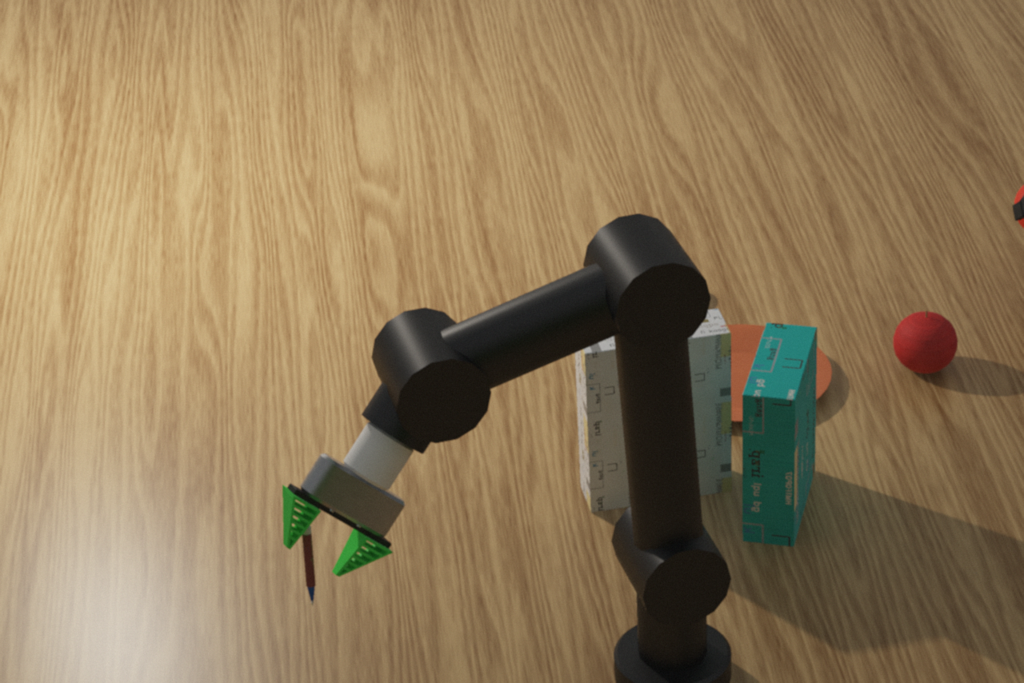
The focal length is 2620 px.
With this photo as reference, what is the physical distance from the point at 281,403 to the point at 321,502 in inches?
29.39

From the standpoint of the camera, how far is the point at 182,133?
395.2cm

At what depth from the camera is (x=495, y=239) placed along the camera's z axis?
362.9cm

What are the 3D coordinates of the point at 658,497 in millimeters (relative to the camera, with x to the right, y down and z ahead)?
(147, 157, 2634)

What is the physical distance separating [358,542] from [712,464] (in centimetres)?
60.8

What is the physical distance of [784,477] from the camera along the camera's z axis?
2.94 m

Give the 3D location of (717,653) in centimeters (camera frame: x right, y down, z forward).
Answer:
(21.8, 33.1, 277.4)

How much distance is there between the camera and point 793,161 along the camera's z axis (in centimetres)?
378.1

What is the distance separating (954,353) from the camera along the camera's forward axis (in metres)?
3.26

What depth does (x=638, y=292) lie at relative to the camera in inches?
97.58

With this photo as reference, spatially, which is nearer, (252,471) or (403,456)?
(403,456)

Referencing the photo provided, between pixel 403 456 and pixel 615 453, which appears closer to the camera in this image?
pixel 403 456

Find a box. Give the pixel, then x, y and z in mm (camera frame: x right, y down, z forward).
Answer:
(779, 433), at (298, 103, 2911)

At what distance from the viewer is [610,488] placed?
305.1cm

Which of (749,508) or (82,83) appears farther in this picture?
(82,83)

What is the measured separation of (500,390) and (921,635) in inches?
27.48

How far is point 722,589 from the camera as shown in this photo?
2.69 metres

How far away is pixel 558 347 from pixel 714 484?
0.60 meters
